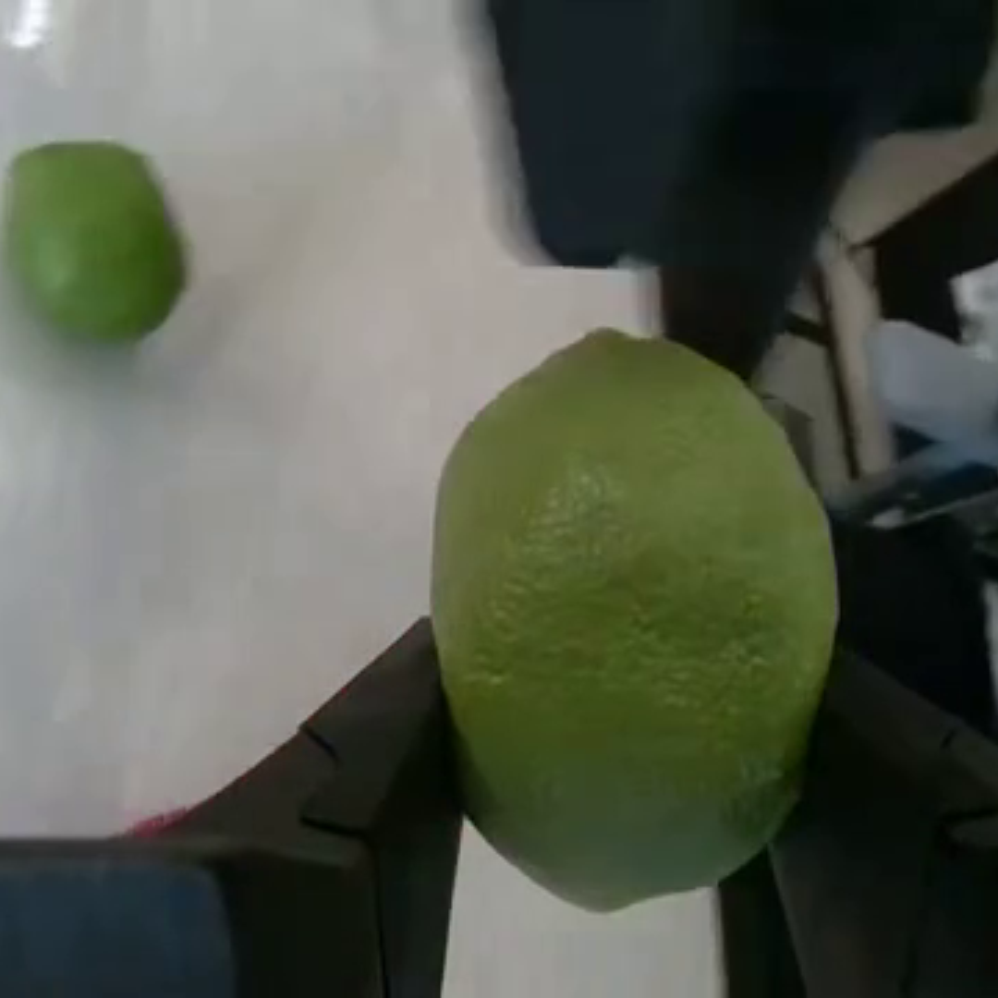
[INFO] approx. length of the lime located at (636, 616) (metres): 0.053
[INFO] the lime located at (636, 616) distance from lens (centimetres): 7.6
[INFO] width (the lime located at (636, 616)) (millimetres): 37
